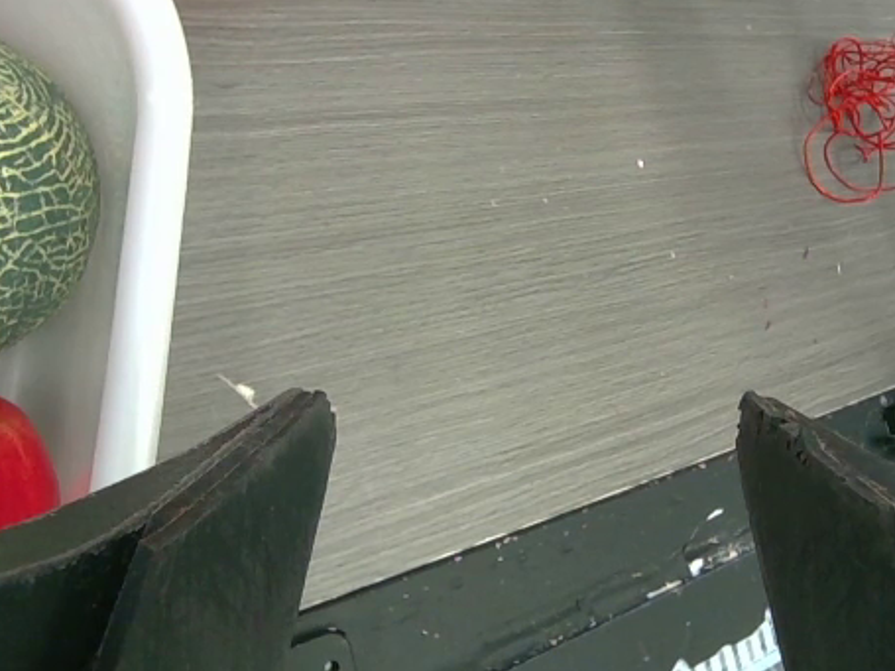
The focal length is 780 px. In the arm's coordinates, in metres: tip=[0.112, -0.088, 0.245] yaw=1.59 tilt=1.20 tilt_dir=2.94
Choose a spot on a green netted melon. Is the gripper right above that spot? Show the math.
Green netted melon: at (8, 180)
Going straight down, the gripper lands at: (281, 472)
Gap right in the image: about -0.106 m
Gap up in the image: about 0.074 m
Image right, in the arm's axes = (cos(yaw), sin(yaw)) = (cos(1.59), sin(1.59)) = (-0.019, 1.000)
Image up, in the arm's axes = (-sin(yaw), cos(yaw)) = (-1.000, -0.019)
Move = gap right * image right + gap up * image up = -0.106 * (-0.019, 1.000) + 0.074 * (-1.000, -0.019) = (-0.072, -0.107) m
Goal = tip + move = (0.112, -0.088) + (-0.072, -0.107) = (0.040, -0.195) m
Length of the move = sqrt((-0.072)^2 + (-0.107)^2) = 0.129 m
Lined up (within 0.02 m)? 0.129 >= 0.02, so no
